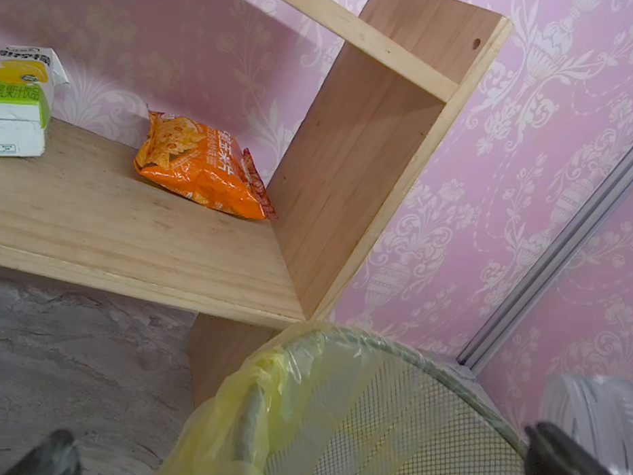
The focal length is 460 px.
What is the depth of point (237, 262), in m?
0.408
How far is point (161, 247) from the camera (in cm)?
36.7
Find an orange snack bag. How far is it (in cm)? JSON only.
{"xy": [189, 156], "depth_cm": 43.0}
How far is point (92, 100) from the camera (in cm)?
52.1
